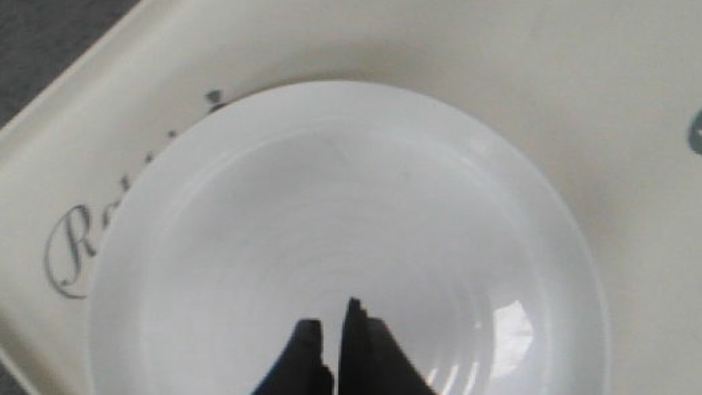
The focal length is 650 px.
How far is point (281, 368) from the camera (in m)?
0.10
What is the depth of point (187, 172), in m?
0.24
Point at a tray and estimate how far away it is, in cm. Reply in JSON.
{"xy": [604, 47], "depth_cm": 24.9}
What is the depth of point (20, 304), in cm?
25.6
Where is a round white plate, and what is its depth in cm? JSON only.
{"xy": [311, 196], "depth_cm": 24.9}
